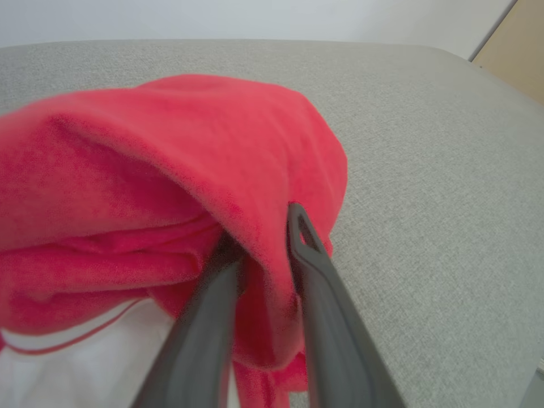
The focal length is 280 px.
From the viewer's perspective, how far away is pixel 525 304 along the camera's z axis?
21.1cm

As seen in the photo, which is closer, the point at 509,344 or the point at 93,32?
the point at 509,344

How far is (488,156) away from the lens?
0.353 meters

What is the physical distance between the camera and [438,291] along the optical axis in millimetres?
193

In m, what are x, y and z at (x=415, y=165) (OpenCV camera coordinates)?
(0.140, -0.037, 0.286)

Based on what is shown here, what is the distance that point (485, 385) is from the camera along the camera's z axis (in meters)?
0.159

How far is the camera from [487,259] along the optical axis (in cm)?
23.2

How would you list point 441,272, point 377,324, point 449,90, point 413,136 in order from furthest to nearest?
point 449,90 > point 413,136 > point 441,272 > point 377,324

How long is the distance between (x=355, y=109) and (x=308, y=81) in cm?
6.4

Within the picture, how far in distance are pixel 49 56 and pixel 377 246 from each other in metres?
0.351

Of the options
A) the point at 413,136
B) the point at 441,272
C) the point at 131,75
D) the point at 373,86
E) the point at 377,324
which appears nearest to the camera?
the point at 377,324

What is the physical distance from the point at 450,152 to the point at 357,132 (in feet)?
0.380

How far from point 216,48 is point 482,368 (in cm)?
38.6

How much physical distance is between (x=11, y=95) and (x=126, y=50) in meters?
0.126

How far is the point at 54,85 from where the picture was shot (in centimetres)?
23.4

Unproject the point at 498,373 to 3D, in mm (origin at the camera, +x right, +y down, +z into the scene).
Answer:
(139, 103, 166)

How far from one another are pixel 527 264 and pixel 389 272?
0.494ft

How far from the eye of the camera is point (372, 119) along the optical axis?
326mm

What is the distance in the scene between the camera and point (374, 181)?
0.250 meters

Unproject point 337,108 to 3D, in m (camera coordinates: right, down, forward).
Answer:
(0.071, -0.103, 0.319)

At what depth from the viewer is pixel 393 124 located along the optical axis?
330mm

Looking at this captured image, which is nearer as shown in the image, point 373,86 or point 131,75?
point 131,75

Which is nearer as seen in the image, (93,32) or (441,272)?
(441,272)
